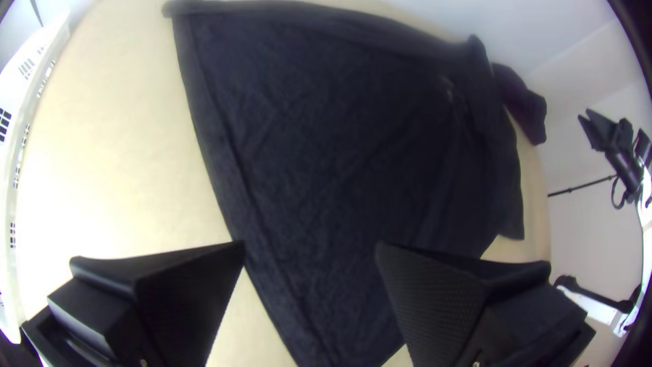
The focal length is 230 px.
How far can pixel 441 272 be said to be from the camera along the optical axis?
0.060m

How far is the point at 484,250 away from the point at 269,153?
361mm

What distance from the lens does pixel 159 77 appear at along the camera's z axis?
206mm

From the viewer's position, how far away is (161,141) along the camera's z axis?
0.643 feet

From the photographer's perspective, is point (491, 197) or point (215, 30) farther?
point (491, 197)

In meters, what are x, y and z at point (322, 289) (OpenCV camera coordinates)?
(0.013, 0.099, 0.213)

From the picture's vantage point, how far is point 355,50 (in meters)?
0.283

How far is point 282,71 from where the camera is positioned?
244 millimetres

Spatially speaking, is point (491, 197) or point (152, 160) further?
point (491, 197)

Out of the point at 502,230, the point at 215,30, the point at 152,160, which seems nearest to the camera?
the point at 152,160

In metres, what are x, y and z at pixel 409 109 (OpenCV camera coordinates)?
(0.138, -0.109, 0.291)

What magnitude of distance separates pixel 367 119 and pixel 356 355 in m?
0.272

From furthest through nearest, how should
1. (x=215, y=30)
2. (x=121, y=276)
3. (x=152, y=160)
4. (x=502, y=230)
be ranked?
(x=502, y=230) → (x=215, y=30) → (x=152, y=160) → (x=121, y=276)

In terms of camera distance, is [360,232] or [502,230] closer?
[360,232]

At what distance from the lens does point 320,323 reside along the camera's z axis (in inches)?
8.05

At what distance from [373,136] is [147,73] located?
11.17 inches

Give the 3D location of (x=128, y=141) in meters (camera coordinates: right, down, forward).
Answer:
(-0.186, -0.048, 0.184)

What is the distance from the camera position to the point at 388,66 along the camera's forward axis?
0.294 m

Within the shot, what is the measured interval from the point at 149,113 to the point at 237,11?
0.193 m

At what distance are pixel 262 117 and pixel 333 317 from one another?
215 millimetres

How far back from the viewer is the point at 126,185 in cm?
17.6

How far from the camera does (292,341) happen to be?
0.631 ft

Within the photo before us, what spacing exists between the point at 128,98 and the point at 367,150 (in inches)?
11.15
